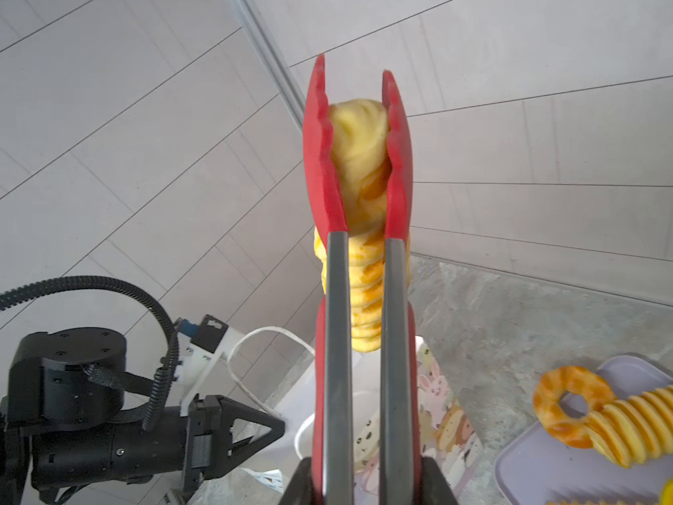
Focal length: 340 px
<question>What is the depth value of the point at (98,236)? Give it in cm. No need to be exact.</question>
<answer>Approximately 62cm.</answer>
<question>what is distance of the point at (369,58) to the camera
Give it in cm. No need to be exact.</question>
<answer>Approximately 59cm.</answer>
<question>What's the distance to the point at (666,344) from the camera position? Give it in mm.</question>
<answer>437mm from the camera.</answer>
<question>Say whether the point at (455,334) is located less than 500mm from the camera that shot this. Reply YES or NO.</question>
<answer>NO</answer>
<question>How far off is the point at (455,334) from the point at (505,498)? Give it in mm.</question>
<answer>Roughly 271mm in a straight line.</answer>
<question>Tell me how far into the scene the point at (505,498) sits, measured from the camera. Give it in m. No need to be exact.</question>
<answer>Close to 0.41m.</answer>
